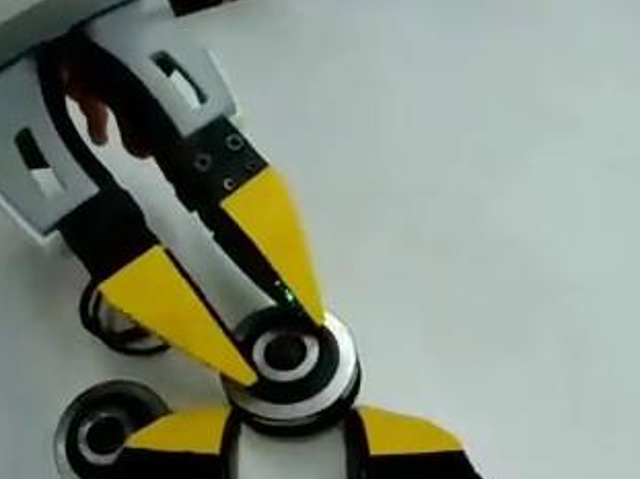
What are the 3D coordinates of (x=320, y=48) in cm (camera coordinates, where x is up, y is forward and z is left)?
(16.4, 35.0, -0.1)

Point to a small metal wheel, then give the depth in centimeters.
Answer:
(293,369), 13.1 centimeters

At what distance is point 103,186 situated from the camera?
0.369 feet

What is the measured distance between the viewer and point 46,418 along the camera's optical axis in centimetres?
13.1

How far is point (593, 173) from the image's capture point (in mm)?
203

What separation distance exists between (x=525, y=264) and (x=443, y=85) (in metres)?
0.17

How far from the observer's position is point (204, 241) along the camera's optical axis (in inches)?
7.58

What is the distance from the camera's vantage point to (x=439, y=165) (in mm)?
218

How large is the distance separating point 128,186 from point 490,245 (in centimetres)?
19.1

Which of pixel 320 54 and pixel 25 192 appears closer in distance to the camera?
pixel 25 192

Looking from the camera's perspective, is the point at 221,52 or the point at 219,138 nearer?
the point at 219,138

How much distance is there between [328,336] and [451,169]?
0.412 feet

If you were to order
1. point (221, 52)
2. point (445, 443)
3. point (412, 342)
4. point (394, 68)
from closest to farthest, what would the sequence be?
point (445, 443) < point (412, 342) < point (394, 68) < point (221, 52)

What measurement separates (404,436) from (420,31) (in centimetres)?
37.1

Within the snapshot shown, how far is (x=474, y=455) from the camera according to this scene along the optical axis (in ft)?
0.39

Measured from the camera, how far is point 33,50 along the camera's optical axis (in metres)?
0.11

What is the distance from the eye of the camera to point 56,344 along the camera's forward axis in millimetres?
155

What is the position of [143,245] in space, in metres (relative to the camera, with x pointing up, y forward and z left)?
(-0.002, 0.111, 0.048)
